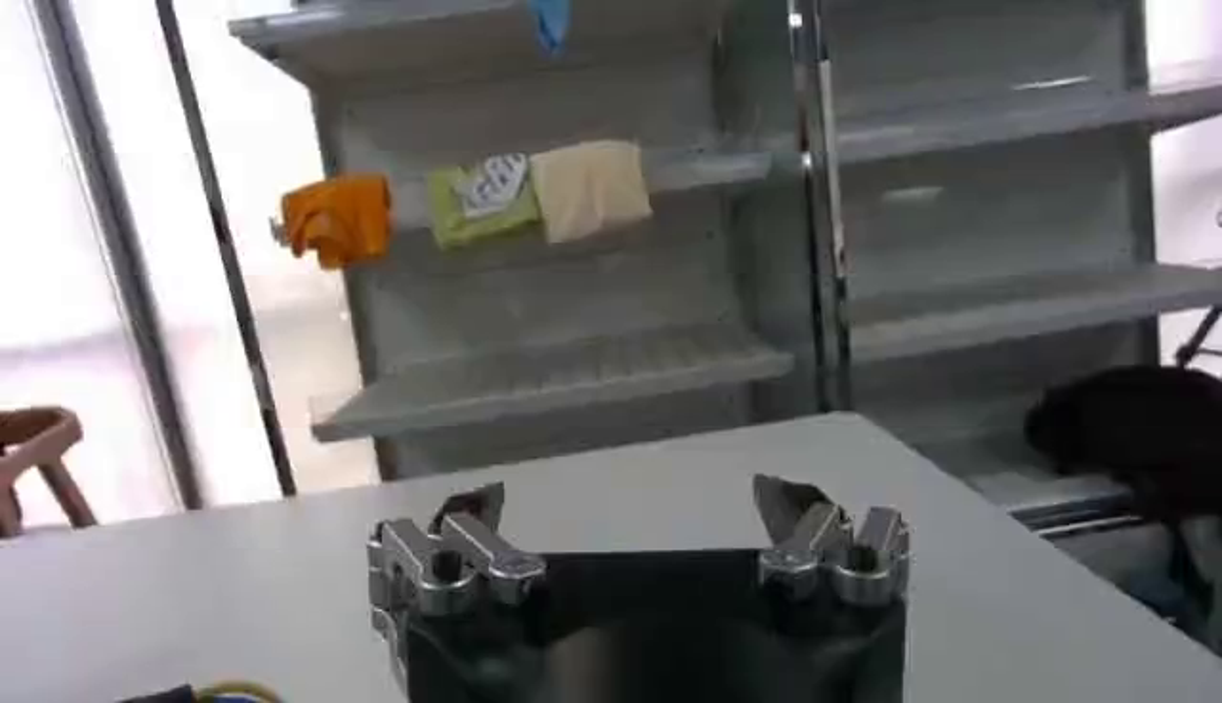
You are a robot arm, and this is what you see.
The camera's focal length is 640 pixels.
What would you say the width of the fabric at (587, 174) is? Roughly is fine.
187 millimeters
distance camera the fabric at (587, 174)
Roughly is fine.
1110 millimeters
